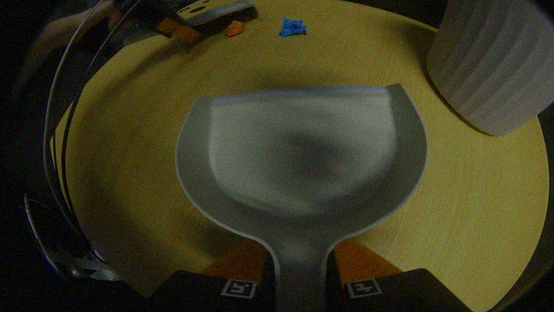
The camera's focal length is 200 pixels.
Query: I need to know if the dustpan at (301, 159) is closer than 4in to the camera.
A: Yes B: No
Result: B: No
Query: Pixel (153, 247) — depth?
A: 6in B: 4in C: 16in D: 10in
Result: A: 6in
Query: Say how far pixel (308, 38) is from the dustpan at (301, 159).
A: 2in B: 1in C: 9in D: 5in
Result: C: 9in
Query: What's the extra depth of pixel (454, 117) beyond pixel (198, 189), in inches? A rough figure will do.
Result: 1in.
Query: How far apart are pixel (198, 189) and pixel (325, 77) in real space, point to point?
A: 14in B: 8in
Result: B: 8in
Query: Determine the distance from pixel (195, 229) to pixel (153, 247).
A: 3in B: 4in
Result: A: 3in
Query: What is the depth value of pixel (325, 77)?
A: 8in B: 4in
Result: A: 8in
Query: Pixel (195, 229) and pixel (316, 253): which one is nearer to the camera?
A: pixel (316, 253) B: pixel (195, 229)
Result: A: pixel (316, 253)
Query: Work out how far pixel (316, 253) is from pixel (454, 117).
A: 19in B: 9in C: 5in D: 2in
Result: B: 9in
